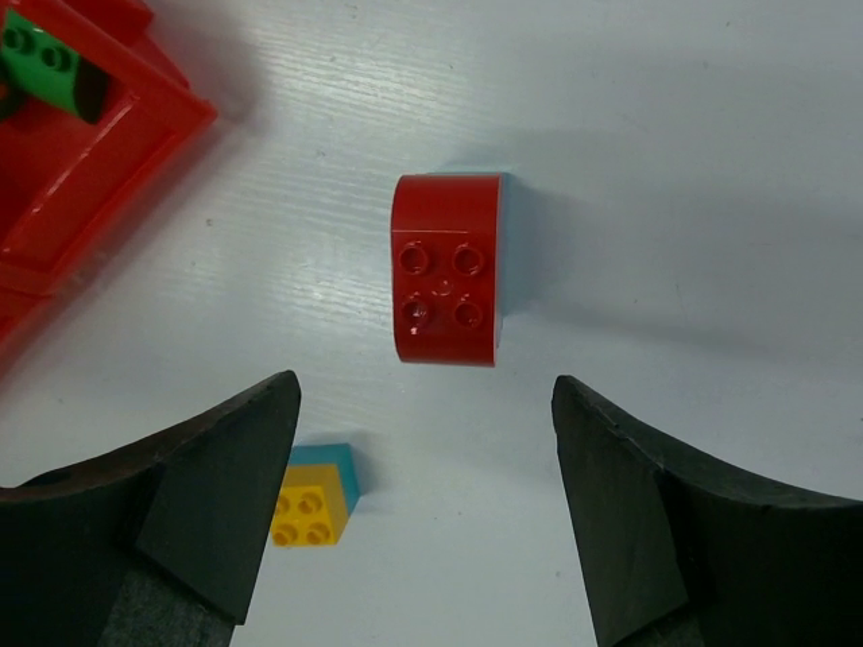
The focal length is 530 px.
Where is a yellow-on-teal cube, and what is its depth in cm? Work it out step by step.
Position in the image: (313, 502)
Edges: (314, 445), (314, 546)
Apparent span = 546 − 445 = 101 px
Actual span ≈ 4.8 cm
Depth = focal length × actual span ÷ apparent span = 530 × 4.8 ÷ 101 = 25.2 cm
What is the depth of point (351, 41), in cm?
21.3
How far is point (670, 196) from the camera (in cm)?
21.2
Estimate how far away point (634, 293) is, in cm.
22.6
